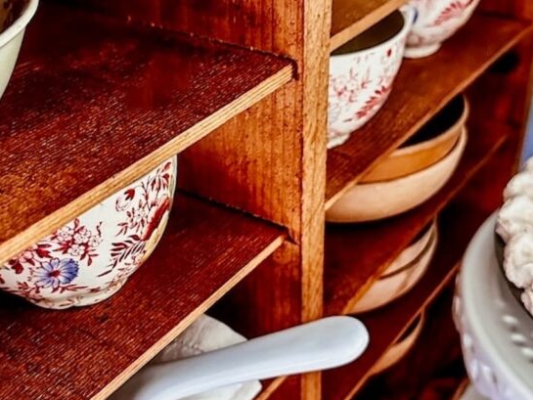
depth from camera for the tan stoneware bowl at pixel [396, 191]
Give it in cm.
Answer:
114.7 cm
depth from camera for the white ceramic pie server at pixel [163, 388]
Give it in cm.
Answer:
87.6 cm
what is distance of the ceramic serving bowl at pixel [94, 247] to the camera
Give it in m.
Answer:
0.835 m
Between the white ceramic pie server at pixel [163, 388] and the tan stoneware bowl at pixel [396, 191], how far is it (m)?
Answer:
0.353 m
